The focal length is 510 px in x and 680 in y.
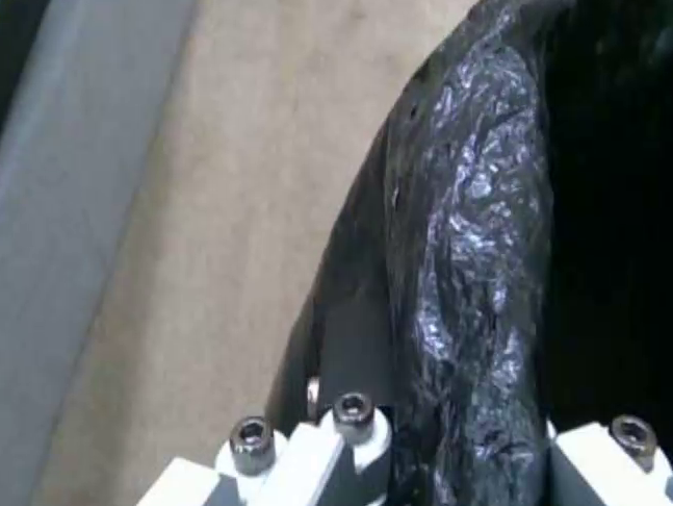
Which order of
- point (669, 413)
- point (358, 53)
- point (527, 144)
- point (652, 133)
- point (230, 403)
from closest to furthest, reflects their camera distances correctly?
1. point (527, 144)
2. point (652, 133)
3. point (669, 413)
4. point (230, 403)
5. point (358, 53)

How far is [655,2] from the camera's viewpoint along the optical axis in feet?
0.484

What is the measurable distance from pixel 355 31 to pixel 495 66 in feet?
2.001

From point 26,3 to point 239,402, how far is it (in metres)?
0.310

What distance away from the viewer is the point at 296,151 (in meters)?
0.621

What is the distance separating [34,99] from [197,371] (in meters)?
0.228

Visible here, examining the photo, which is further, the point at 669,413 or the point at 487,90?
the point at 669,413

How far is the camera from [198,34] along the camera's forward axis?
73.9 centimetres

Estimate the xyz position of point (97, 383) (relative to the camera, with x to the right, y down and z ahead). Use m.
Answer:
(-0.242, 0.100, 0.525)

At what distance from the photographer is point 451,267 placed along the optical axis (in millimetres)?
102

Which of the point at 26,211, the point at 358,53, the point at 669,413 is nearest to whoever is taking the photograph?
the point at 669,413

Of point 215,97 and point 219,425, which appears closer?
point 219,425

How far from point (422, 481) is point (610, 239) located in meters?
0.137

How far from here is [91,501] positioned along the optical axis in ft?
1.552

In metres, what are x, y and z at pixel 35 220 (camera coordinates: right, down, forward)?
(-0.256, -0.020, 0.449)

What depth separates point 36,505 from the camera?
1.562 feet

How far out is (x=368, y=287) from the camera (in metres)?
0.128

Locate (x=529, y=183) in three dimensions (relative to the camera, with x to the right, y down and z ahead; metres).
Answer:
(0.041, -0.011, 0.107)

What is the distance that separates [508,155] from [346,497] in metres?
0.063

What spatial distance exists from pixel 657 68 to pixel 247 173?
0.504 metres

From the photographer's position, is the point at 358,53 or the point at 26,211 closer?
the point at 26,211

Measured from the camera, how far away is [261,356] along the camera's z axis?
511 mm

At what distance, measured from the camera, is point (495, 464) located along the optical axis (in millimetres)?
86
